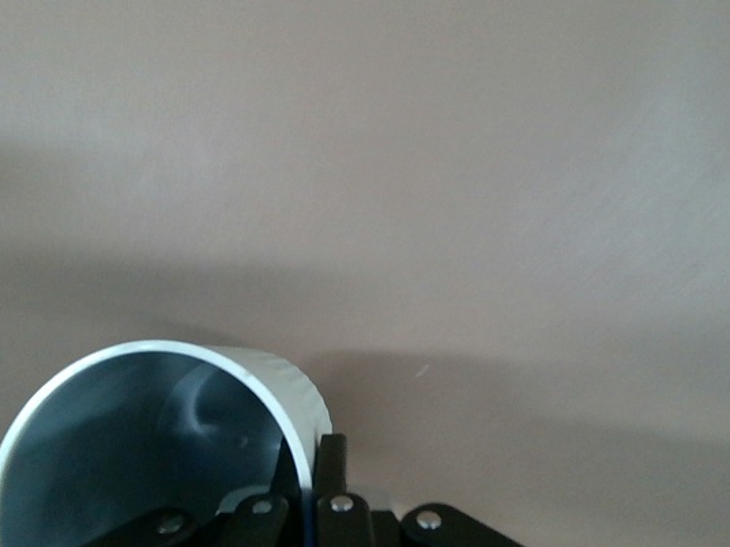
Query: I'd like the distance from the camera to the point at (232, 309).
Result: 287 mm.
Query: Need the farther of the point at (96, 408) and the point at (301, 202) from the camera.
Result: The point at (301, 202).
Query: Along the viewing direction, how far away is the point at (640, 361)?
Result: 265 mm.
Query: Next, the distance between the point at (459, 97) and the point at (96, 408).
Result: 216 mm.
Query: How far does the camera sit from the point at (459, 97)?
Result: 269 mm.
